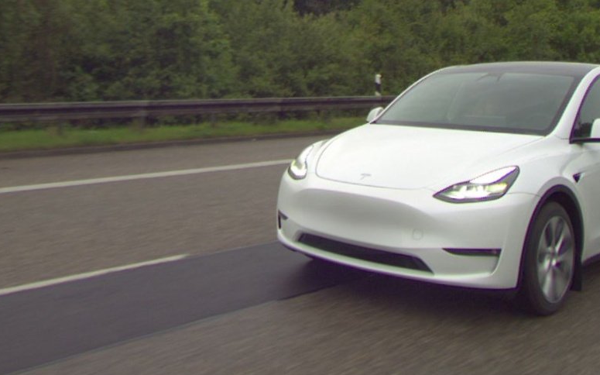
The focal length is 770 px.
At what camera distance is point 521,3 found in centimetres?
3644

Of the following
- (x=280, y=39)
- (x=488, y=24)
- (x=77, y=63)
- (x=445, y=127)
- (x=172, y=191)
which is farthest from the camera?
(x=488, y=24)

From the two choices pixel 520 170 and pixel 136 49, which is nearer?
pixel 520 170

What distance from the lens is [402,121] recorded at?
6.54 metres

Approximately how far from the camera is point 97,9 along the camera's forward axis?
66.6 feet

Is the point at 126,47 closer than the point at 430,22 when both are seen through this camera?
Yes

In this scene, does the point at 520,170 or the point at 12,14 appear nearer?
the point at 520,170

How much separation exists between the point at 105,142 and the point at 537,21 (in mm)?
27498

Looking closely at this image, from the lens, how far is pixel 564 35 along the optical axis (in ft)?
130

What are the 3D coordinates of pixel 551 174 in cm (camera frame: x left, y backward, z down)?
(-155, -522, -10)

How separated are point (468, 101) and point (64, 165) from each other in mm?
6194

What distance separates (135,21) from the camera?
19.7 meters

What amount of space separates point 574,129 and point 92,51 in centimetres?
1486

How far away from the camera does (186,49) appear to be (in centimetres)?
2120

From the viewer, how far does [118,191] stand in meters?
9.04

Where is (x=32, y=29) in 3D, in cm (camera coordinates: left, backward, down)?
(584, -1591, -326)

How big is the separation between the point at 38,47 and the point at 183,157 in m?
7.51

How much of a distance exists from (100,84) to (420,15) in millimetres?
21593

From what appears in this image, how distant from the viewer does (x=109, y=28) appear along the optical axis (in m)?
18.9

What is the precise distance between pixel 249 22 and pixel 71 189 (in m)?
16.0

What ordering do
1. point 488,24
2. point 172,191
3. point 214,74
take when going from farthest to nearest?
1. point 488,24
2. point 214,74
3. point 172,191

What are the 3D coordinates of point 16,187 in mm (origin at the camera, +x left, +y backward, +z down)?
(3505, -9203, 41)

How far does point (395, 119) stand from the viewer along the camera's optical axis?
6.72 metres
